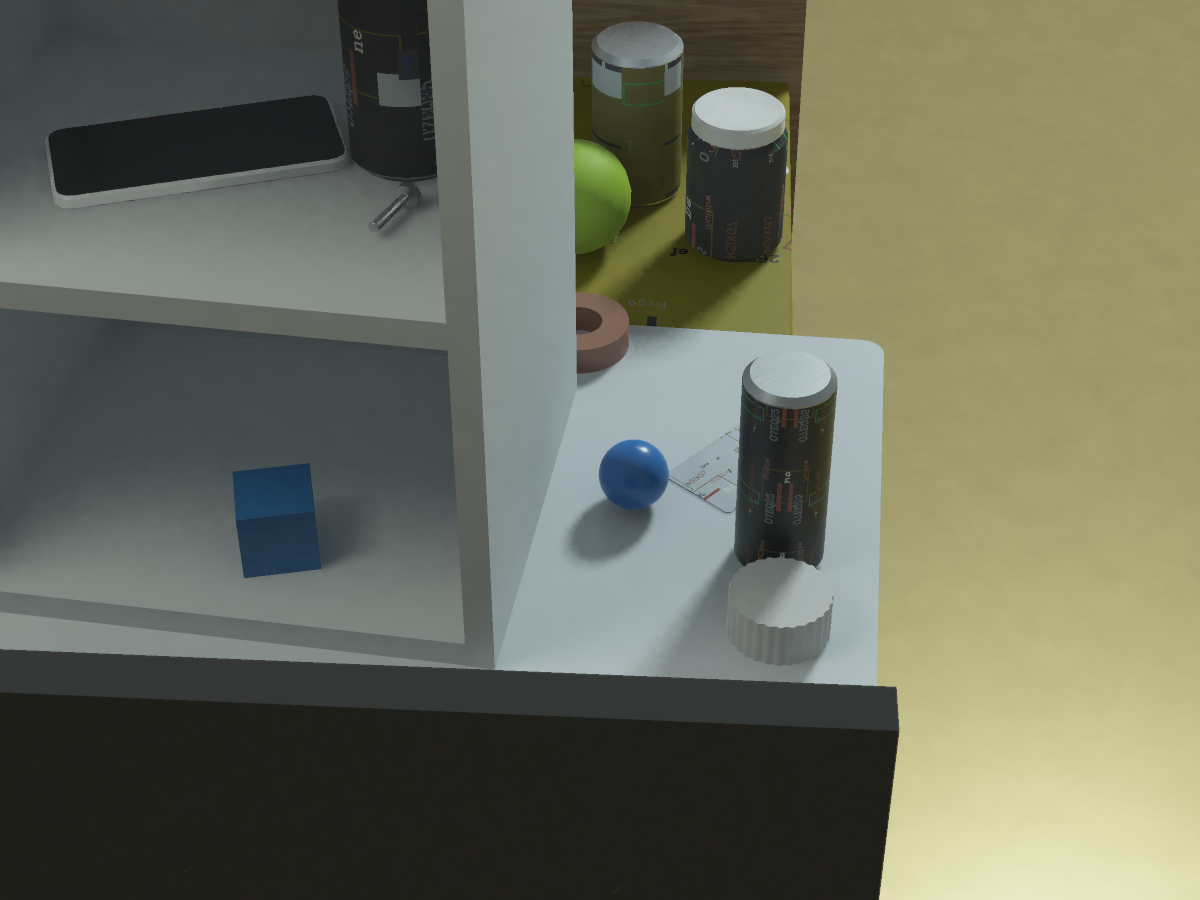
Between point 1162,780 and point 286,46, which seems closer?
point 286,46

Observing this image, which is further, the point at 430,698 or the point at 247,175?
the point at 247,175

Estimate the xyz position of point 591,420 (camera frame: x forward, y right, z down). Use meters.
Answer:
(1.365, -0.005, -0.019)

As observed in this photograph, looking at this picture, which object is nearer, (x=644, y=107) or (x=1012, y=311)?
(x=644, y=107)

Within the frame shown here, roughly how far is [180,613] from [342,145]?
0.917 feet

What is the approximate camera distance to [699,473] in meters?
1.321

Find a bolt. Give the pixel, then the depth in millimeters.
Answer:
(403, 200), 1116 millimeters

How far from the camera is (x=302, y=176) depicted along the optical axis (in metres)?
1.153

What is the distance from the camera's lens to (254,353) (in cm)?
139.6

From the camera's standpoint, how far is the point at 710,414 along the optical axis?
1.369 meters

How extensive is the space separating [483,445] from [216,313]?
0.150 metres

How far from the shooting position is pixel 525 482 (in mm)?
1225

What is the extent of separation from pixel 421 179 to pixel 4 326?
283 mm

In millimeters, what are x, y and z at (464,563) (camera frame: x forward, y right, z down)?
(1140, -73, 61)

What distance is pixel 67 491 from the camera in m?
1.284

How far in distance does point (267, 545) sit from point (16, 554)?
0.154 metres

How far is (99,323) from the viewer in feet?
4.578

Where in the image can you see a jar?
[736, 174]

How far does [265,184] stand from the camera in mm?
1147
